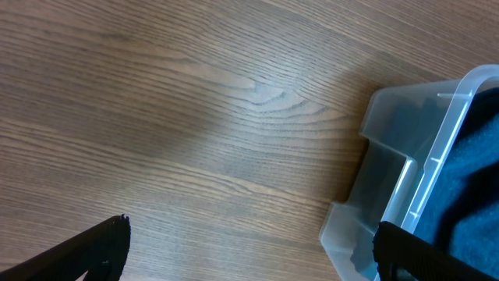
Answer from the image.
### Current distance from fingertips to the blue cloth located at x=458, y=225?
24.9 cm

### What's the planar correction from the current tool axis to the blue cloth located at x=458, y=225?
right by 19.8 cm, down by 10.5 cm

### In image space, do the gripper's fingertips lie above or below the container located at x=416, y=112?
below

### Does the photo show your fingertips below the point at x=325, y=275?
no

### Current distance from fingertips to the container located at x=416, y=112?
24.0 cm

